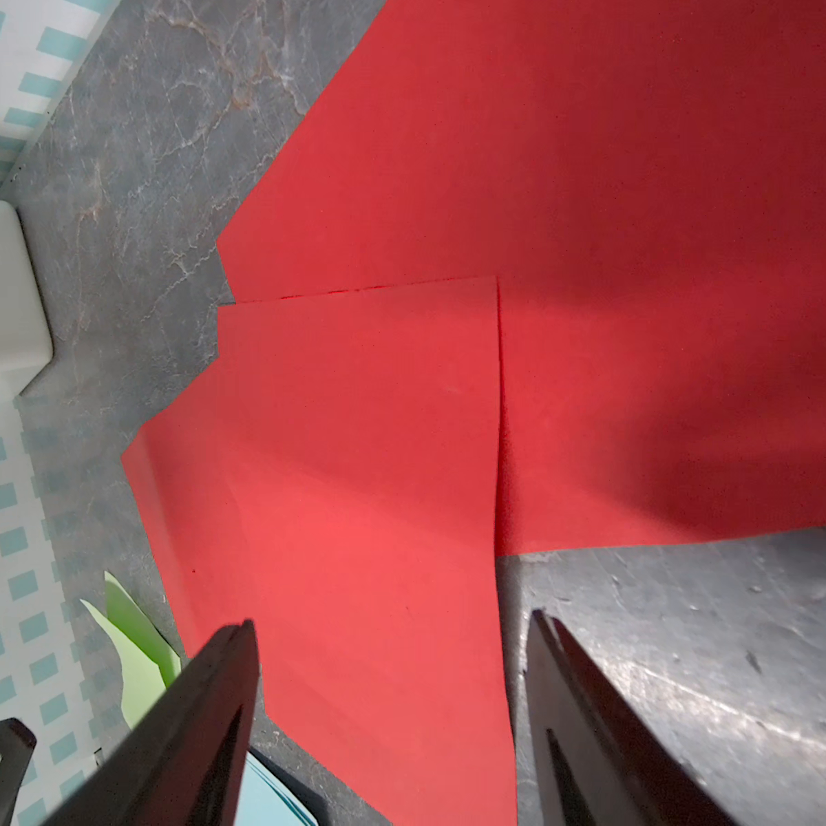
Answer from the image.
Prompt: Am I, at my fingertips, closer than 5 centimetres to the red sheet at <312, 471>? (yes/no)
Response: no

